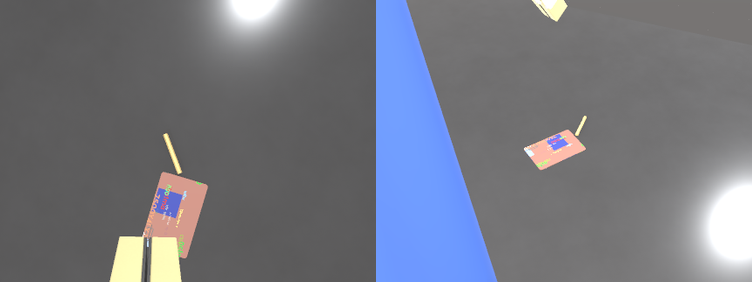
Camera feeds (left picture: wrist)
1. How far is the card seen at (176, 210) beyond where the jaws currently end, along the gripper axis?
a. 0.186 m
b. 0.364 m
a
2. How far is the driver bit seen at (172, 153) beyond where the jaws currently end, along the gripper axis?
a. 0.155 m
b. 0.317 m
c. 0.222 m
c
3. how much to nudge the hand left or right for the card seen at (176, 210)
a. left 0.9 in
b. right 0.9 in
b
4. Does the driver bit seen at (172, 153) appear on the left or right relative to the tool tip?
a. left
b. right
b
